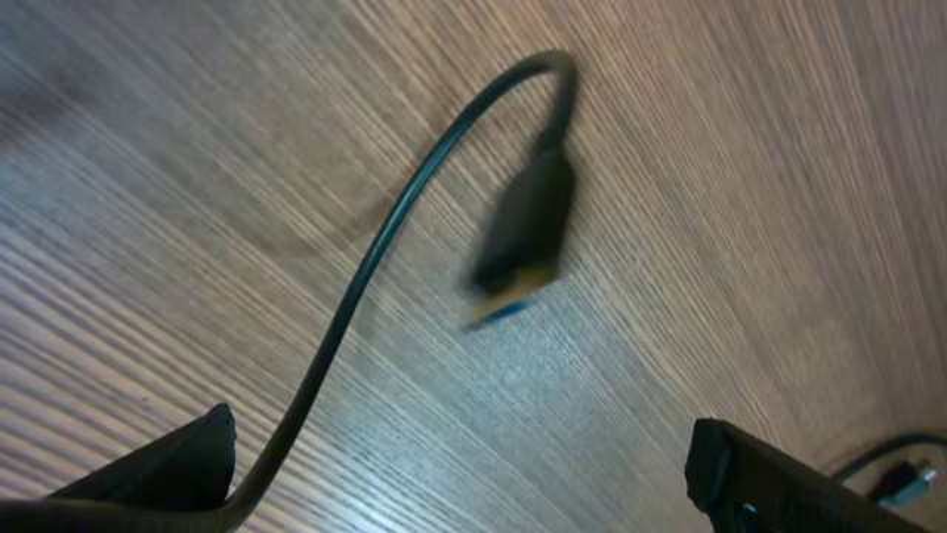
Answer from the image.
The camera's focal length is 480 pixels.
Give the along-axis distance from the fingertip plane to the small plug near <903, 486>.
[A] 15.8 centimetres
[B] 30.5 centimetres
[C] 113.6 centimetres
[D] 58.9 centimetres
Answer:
A
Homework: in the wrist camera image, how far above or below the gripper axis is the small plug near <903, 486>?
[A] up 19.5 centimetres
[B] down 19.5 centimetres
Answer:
B
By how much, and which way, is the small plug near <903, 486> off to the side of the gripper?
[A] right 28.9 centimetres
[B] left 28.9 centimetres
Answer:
A
